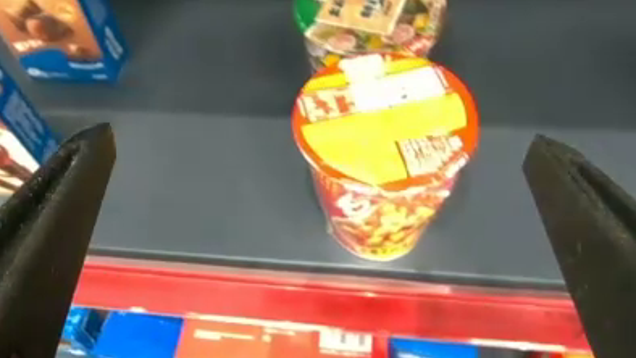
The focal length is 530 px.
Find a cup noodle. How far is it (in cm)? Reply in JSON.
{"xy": [383, 115], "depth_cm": 27.3}
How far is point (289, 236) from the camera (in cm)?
36.0
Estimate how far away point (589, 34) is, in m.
0.450
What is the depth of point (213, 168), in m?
0.401
